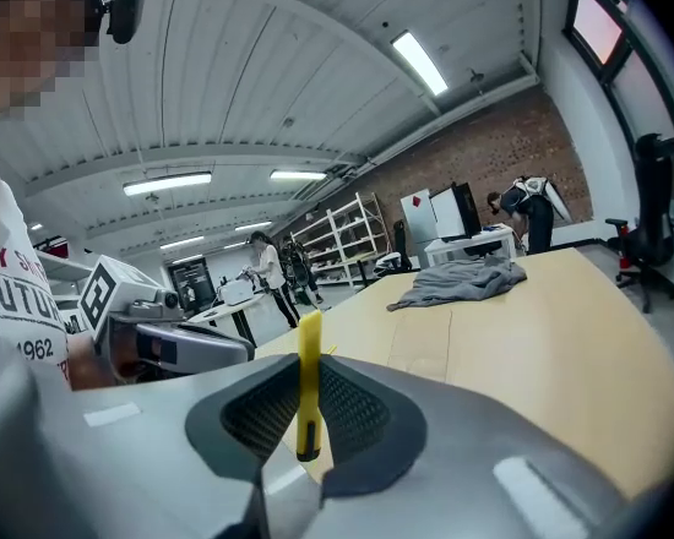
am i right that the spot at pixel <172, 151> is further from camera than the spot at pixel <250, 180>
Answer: nope
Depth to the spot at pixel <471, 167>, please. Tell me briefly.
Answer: I'd estimate 2.79 m.
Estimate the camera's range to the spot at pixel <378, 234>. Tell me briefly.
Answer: That's 4.52 m.
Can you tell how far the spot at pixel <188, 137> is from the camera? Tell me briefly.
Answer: About 1.63 m from the camera.
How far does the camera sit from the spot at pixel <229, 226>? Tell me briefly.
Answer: Its depth is about 4.75 m.
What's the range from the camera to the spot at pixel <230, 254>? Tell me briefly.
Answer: I'd say 4.88 m.
